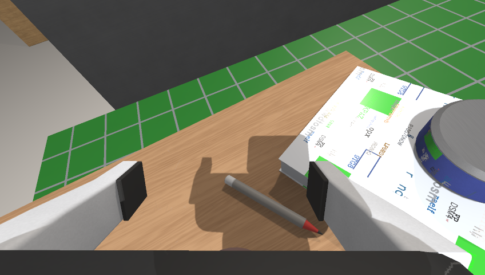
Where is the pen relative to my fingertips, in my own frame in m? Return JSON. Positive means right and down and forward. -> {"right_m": 0.037, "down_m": 0.068, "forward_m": 0.075}
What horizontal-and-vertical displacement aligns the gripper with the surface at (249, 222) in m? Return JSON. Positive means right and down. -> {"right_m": 0.015, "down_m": 0.088}
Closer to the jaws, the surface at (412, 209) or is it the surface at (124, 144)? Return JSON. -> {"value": "surface at (412, 209)"}
